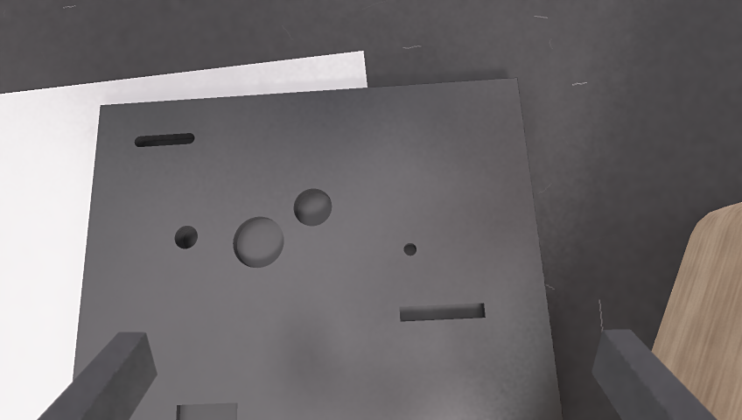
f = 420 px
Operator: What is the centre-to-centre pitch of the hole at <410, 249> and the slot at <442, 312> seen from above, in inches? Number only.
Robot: 1
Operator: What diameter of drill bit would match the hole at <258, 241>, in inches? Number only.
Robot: 1
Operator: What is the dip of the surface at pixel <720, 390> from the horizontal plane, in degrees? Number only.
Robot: 90
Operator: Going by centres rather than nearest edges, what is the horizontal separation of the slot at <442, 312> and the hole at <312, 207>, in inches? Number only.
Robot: 3
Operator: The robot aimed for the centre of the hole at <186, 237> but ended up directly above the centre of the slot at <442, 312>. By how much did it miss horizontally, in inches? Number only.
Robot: 5
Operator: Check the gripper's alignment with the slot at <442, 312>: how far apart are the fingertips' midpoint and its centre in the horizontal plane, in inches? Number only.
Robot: 1
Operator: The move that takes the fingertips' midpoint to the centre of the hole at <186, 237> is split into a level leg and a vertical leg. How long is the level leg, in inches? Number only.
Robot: 4
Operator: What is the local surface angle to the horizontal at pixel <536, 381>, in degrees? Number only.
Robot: 0
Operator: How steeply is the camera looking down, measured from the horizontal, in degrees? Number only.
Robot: 77
